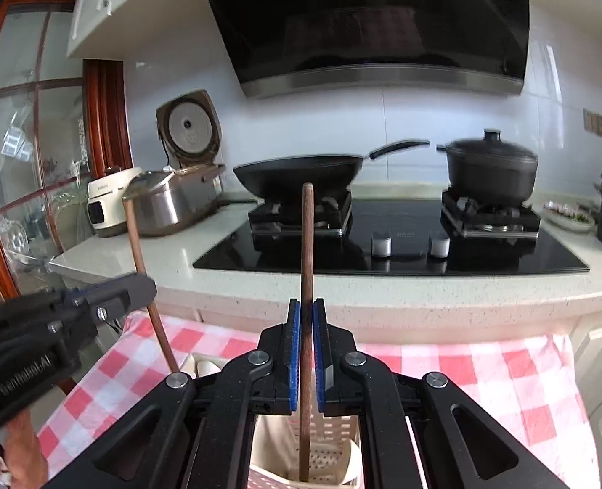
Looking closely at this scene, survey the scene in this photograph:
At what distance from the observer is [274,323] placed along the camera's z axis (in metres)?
0.400

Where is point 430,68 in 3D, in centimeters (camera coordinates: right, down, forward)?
(36.5, -50.2, 54.5)

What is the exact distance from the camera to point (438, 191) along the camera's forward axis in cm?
75.4

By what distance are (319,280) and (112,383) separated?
411 mm

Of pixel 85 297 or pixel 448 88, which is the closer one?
pixel 85 297

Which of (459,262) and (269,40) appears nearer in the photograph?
(459,262)

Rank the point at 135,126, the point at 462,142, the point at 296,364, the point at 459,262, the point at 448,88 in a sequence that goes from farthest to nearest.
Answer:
the point at 135,126
the point at 448,88
the point at 462,142
the point at 459,262
the point at 296,364

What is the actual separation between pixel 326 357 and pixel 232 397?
0.035 m

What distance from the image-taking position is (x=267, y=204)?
0.601 metres

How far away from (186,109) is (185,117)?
3.5cm

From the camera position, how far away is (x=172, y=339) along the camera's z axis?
424 millimetres

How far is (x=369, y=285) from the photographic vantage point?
0.365 m

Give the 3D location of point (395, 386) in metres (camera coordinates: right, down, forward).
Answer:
(0.028, 0.043, 0.066)

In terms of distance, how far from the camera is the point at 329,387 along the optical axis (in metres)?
0.072

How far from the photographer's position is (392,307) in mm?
314

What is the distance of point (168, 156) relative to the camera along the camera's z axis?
3.244 ft

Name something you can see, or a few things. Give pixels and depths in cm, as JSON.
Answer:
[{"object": "lidded pot", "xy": [491, 168], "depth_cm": 39.2}, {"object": "stone counter", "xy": [388, 290], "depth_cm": 34.9}, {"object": "black hob", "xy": [388, 244], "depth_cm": 40.6}, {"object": "red-and-white checked cloth", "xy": [493, 370], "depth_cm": 26.7}, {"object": "rice cooker", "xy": [173, 202], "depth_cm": 67.1}, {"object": "wok", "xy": [300, 173], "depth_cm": 48.1}]

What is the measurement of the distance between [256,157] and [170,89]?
0.536 metres
